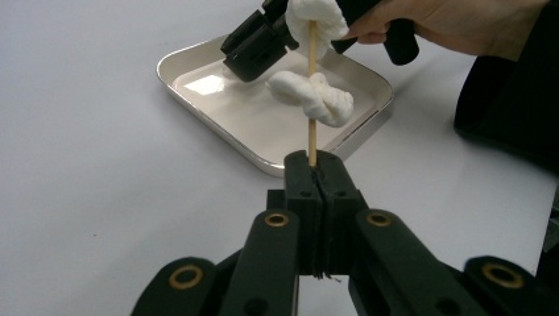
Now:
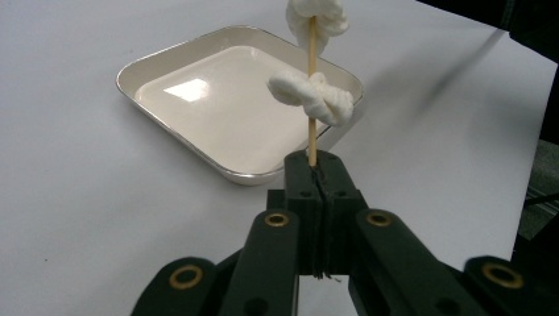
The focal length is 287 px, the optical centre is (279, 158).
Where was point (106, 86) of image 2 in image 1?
[144, 75]
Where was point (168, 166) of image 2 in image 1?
[204, 153]
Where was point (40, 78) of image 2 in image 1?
[83, 65]
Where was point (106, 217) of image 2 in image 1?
[147, 198]
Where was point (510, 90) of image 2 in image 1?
hidden
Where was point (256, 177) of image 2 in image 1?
hidden
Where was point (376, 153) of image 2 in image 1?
[403, 153]
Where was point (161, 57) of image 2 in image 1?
[198, 50]
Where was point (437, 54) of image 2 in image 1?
[463, 60]
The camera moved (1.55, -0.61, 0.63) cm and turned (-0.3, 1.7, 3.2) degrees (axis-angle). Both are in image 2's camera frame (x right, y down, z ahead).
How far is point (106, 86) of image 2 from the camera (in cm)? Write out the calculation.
Same point in image 1: (144, 75)
Lens distortion: small
Corrected for the turn = (144, 75) rotated by (0.3, -1.7, -3.2) degrees = (129, 80)
Shift in x = 129 − 106 = 23 px
Pixels from centre = 129 − 279 = -150 px
Depth = (focal length × move right − pixels from centre × move ahead) / shift = (287 × 1.55 − (-150) × 0.63) / 23 = (444.85 − (-94.5)) / 23 = 539.35 / 23 = 23.4 cm
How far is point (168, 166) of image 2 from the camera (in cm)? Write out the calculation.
Same point in image 1: (204, 153)
Lens distortion: small
Corrected for the turn = (204, 153) rotated by (0.3, -1.7, -3.2) degrees = (195, 156)
Shift in x = 195 − 168 = 27 px
Pixels from centre = 195 − 279 = -84 px
Depth = (focal length × move right − pixels from centre × move ahead) / shift = (287 × 1.55 − (-84) × 0.63) / 27 = (444.85 − (-52.92)) / 27 = 497.77 / 27 = 18.4 cm
